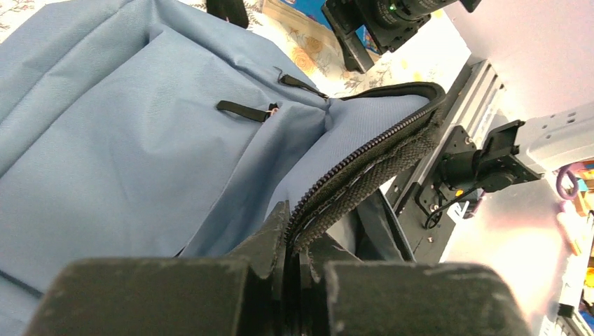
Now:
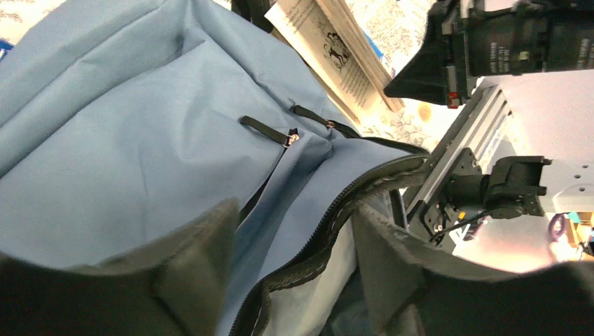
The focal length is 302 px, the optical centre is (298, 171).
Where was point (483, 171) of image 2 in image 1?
[478, 147]
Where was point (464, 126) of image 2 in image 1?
[455, 104]
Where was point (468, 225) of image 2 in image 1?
[467, 203]
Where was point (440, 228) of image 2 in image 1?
[436, 208]
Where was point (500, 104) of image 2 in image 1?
[490, 79]
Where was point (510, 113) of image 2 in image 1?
[502, 87]
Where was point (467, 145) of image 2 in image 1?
[459, 123]
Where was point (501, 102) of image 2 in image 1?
[492, 77]
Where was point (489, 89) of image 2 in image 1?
[478, 65]
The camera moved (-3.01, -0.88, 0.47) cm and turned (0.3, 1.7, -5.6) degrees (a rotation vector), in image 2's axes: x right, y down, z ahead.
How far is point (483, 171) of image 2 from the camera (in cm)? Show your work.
Match in image 1: (478, 147)
Lens distortion: small
With the camera's turn undone = (478, 147) rotated by (-0.3, -1.7, 5.6) degrees = (467, 166)
Parallax in x = 467 - 483 = -16 px
Pixels from centre = 467 - 298 = 169 px
Depth = (focal length * move right - pixels from centre * move ahead) / parallax = (302 * (-3.01) - 169 * 0.47) / (-16) = (-909.02 - 79.43) / (-16) = -988.45 / (-16) = 61.8 cm
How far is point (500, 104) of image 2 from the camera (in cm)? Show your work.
Match in image 1: (490, 79)
Lens distortion: small
With the camera's turn undone = (490, 79) rotated by (-0.3, -1.7, 5.6) degrees = (485, 101)
Parallax in x = 485 - 500 = -15 px
Pixels from centre = 485 - 298 = 187 px
Depth = (focal length * move right - pixels from centre * move ahead) / parallax = (302 * (-3.01) - 187 * 0.47) / (-15) = (-909.02 - 87.89) / (-15) = -996.91 / (-15) = 66.5 cm
